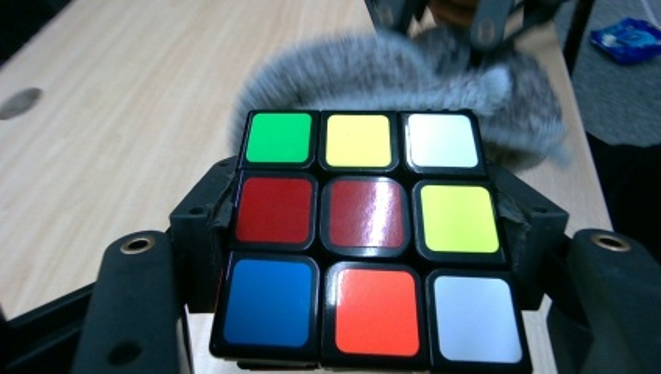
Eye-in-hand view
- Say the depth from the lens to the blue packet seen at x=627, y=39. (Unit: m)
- 1.084 m
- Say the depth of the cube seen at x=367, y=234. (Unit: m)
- 0.075 m
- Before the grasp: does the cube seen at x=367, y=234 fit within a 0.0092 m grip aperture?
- no
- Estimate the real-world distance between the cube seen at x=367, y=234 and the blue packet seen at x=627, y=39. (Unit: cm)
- 146.8 cm
